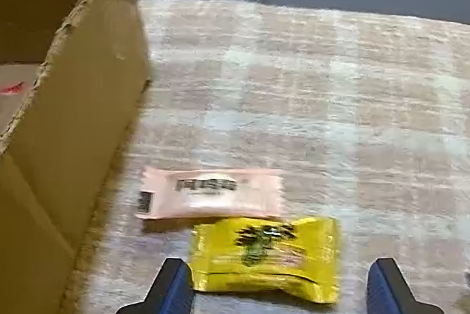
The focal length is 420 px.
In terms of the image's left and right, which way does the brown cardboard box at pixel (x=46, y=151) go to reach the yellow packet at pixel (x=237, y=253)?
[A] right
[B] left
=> A
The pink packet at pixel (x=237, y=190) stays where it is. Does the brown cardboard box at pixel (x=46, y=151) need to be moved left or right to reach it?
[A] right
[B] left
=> A
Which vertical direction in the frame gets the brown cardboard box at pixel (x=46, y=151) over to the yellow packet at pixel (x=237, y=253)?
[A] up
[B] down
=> B
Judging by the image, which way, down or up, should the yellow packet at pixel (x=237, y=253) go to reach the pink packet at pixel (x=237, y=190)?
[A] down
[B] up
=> B
